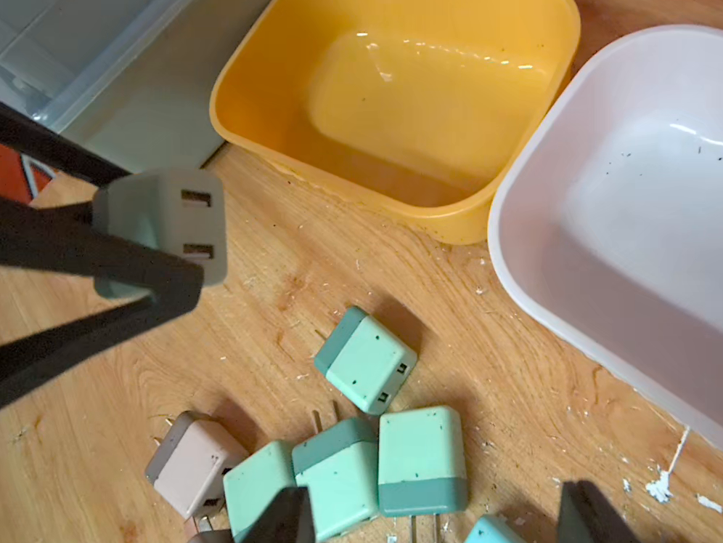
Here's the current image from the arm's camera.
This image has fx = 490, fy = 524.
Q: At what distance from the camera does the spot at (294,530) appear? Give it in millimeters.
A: Estimated at 91 millimeters.
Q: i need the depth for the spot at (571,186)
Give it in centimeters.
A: The spot at (571,186) sits about 27 centimeters away.
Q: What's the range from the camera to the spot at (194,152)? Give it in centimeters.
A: It's 43 centimeters away.
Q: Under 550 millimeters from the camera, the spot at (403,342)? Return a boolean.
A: true
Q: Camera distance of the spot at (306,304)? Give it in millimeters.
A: I'd say 349 millimeters.
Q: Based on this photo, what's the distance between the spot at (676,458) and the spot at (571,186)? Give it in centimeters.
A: Around 14 centimeters.
